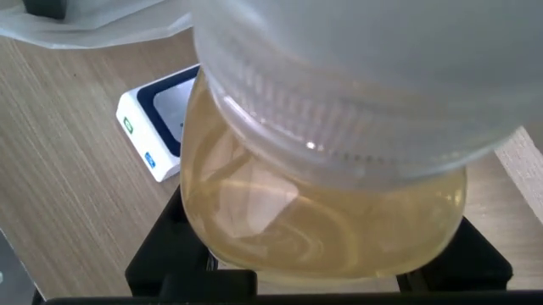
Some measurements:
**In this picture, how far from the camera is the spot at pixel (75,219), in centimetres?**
27.2 centimetres

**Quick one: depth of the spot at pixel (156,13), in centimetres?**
35.2 centimetres

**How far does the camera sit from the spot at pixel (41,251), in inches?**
9.9 inches

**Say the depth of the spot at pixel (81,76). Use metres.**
0.314 metres

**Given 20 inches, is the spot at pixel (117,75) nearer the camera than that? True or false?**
true

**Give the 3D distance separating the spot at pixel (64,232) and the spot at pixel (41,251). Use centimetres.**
2.1 centimetres

